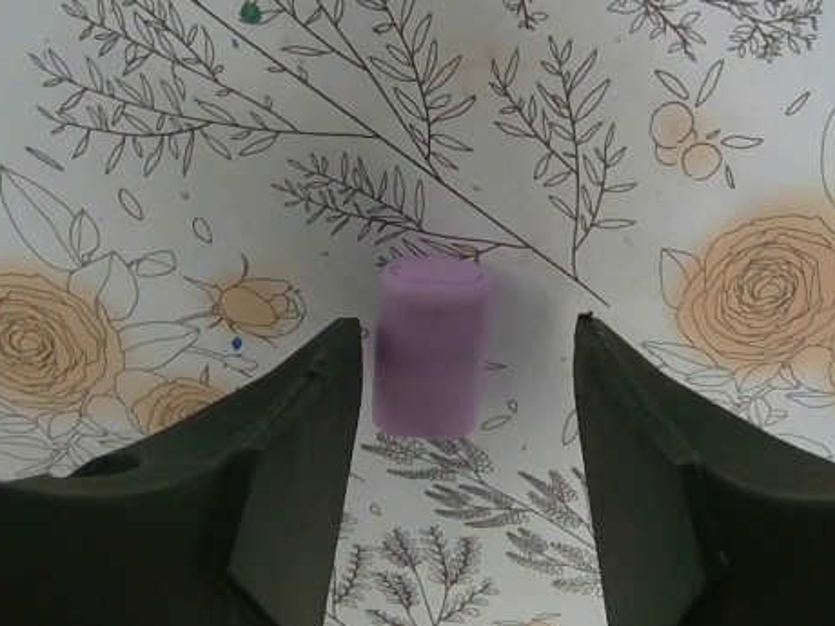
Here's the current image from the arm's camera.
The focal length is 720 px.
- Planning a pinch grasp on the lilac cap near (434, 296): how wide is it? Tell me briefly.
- Around 2.3 cm across.
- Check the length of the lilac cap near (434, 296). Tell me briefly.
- About 4.1 cm.
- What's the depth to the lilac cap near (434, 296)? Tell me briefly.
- It's about 14.9 cm away.
